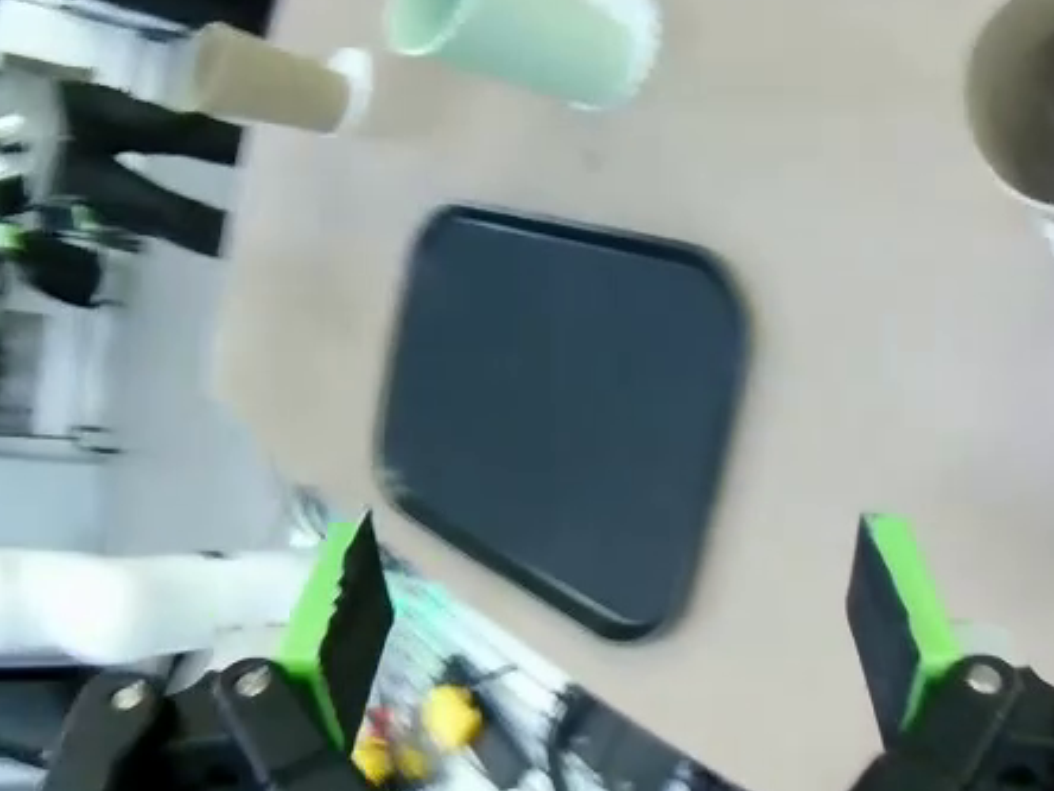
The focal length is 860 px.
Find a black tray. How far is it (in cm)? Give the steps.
Position in the image: (559, 416)
Edges: (516, 585), (598, 228)
Apparent span = √((598 − 516)² + (585 − 228)²) = 366 px
Actual span ≈ 26.3 cm
Depth = focal length × actual span / apparent span = 860 × 26.3 / 366 = 61.8 cm
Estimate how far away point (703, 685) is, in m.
0.499
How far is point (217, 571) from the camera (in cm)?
86.4
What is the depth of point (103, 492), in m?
3.845
